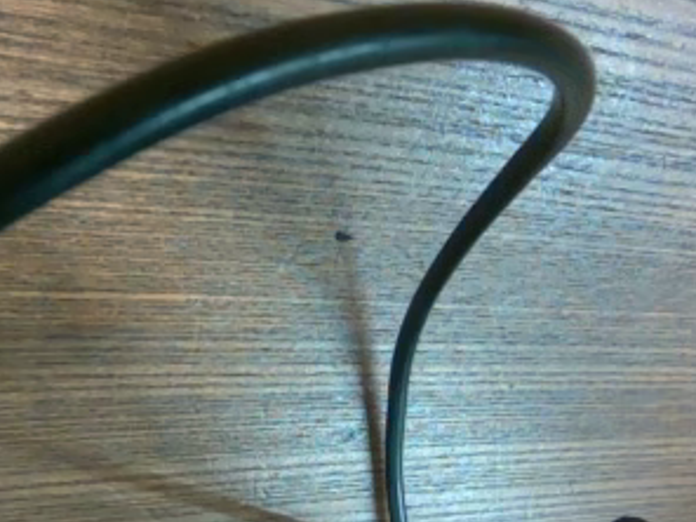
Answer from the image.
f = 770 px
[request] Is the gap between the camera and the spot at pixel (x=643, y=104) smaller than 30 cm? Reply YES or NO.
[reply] YES
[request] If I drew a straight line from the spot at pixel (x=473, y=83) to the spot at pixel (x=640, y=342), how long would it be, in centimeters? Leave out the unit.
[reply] 8.0
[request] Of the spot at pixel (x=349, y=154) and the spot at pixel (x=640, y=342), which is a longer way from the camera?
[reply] spot at pixel (x=640, y=342)
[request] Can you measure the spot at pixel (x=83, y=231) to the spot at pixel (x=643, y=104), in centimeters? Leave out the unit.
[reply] 10.5
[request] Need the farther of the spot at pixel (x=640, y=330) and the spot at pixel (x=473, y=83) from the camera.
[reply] spot at pixel (x=640, y=330)
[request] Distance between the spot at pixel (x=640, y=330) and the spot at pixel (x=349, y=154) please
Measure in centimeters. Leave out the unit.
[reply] 8.8
